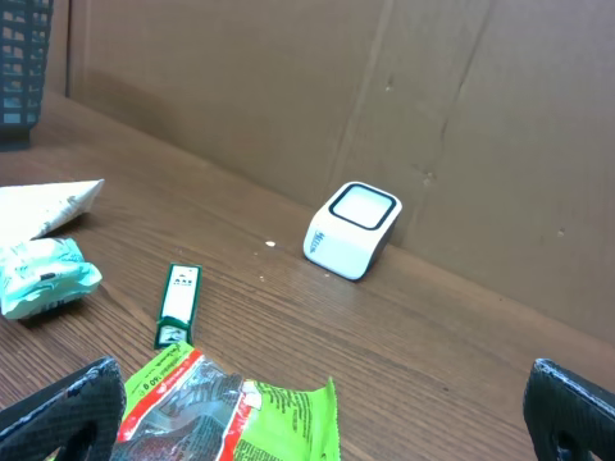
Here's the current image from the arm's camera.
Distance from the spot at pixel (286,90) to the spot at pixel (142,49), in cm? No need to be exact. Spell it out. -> thirty-five centimetres
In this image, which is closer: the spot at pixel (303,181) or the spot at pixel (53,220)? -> the spot at pixel (53,220)
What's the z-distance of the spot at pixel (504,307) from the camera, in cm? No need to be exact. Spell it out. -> fifty-six centimetres
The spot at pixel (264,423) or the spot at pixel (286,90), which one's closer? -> the spot at pixel (264,423)
